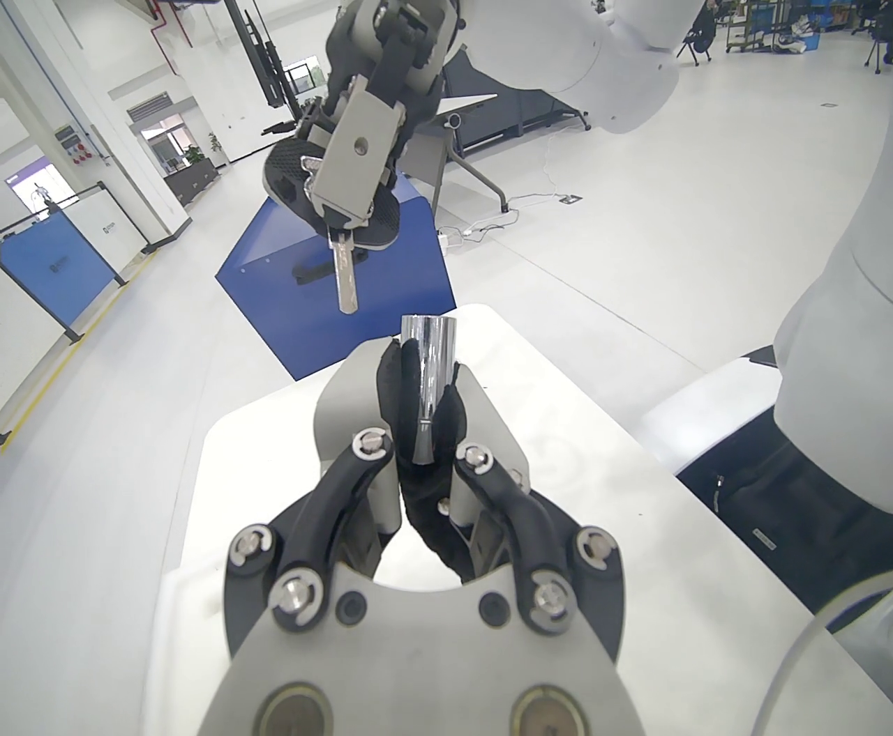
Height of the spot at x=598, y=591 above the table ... 12 inches.
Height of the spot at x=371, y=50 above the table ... 15 inches.
